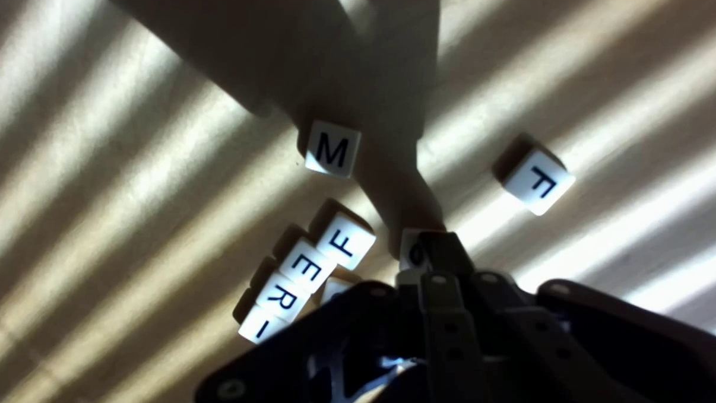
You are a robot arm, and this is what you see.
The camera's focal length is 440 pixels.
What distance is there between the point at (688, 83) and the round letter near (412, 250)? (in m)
roughly 0.110 m
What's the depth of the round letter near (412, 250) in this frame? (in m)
It's roughly 0.175 m from the lens.
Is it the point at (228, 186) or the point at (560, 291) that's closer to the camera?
Looks like the point at (560, 291).
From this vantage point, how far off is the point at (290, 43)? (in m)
Roughly 0.157 m from the viewpoint.
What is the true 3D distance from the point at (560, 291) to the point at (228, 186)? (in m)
About 0.127 m, straight-line.
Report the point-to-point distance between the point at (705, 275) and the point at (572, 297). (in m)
Best guess: 0.090 m.
